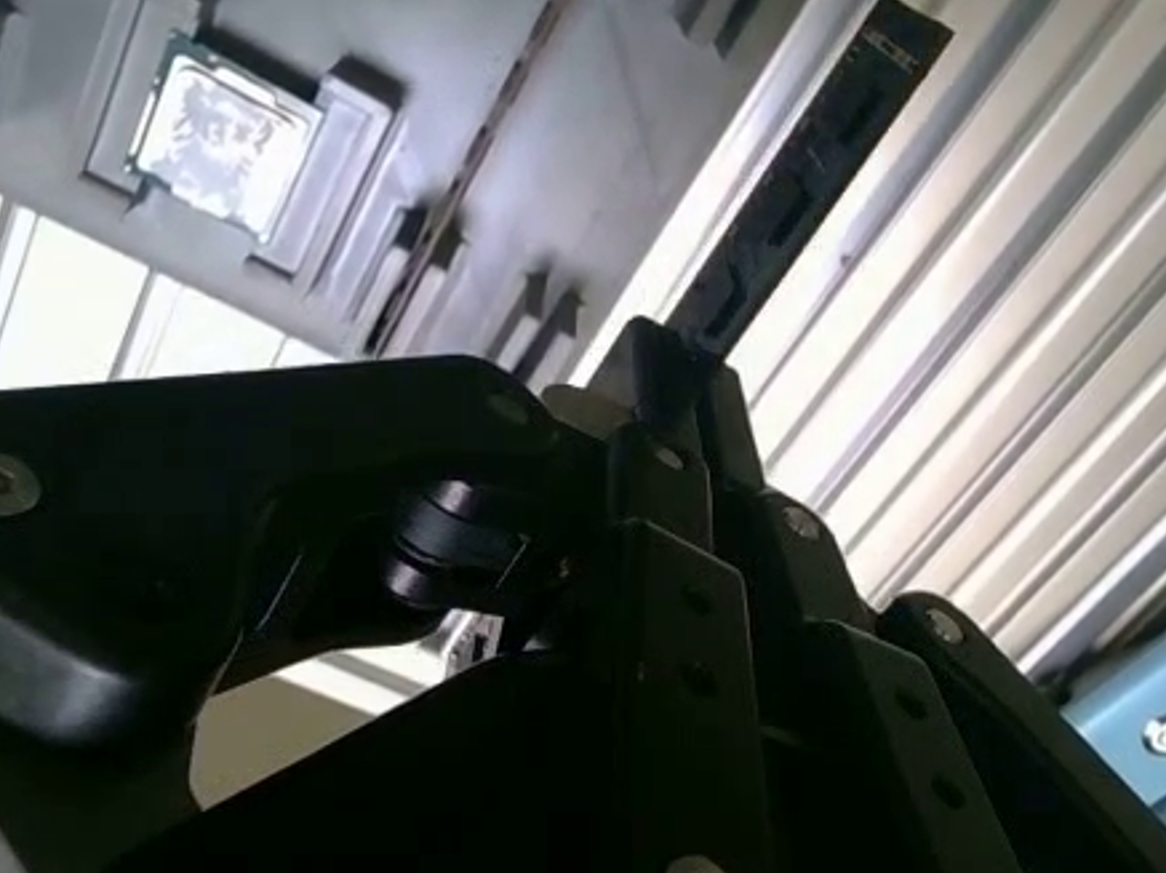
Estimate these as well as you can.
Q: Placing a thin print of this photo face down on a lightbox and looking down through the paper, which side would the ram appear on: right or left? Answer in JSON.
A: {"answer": "left"}
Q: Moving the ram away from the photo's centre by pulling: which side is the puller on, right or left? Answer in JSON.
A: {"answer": "right"}
